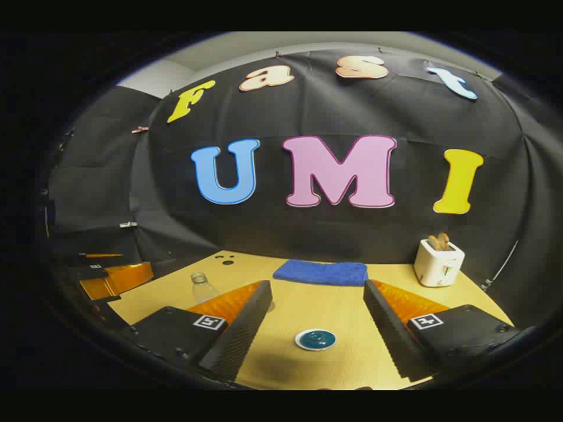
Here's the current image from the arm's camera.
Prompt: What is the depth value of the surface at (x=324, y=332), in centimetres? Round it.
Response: 35 cm

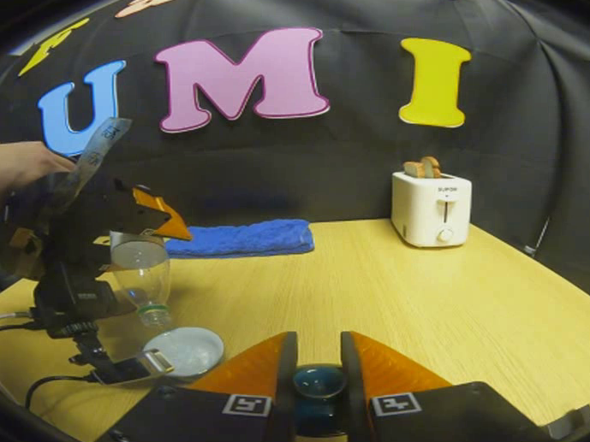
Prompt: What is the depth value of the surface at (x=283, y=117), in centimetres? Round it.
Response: 55 cm

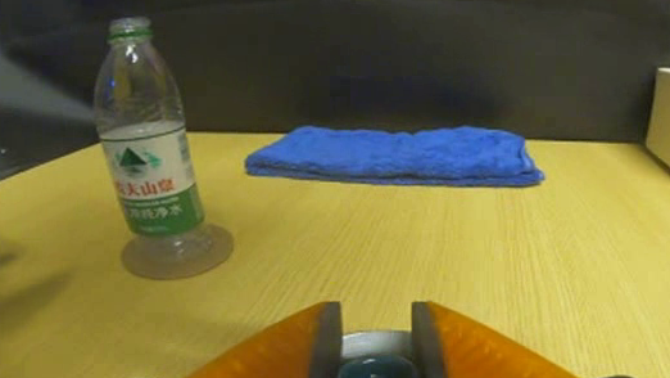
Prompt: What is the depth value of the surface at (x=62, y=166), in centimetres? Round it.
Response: 61 cm

